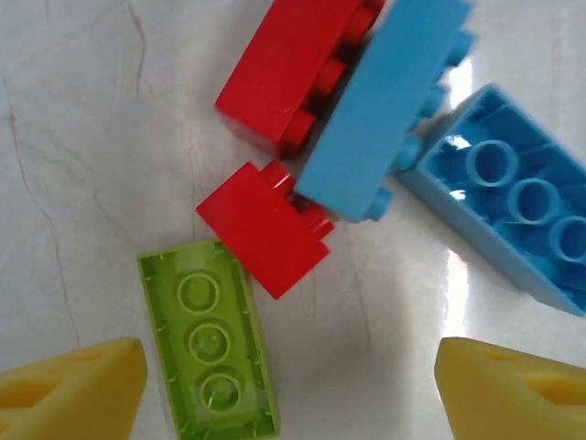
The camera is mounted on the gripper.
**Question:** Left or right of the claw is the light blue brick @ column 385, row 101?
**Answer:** right

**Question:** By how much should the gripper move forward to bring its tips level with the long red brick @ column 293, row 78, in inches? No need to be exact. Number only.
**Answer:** 1

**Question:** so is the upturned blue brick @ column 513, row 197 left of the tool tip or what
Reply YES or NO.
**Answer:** NO.

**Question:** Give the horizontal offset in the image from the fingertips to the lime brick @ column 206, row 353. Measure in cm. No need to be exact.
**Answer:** 3 left

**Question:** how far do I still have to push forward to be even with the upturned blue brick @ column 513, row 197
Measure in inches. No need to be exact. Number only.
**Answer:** 1

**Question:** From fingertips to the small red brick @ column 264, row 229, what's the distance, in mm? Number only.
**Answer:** 34

